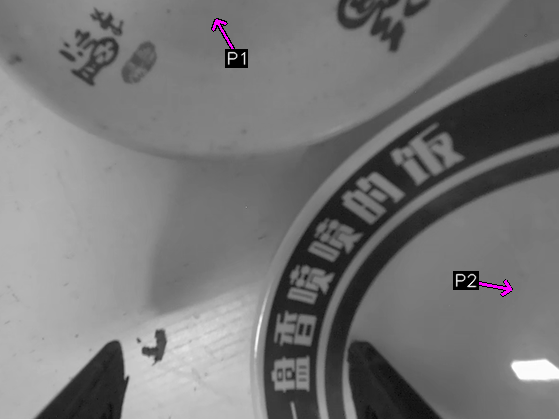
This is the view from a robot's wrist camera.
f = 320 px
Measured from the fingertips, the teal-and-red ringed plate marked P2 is 81 mm away.
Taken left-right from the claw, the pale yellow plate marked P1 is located 3 mm left.
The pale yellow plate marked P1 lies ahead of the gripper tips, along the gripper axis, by 32 mm.
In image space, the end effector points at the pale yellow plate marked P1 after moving up.
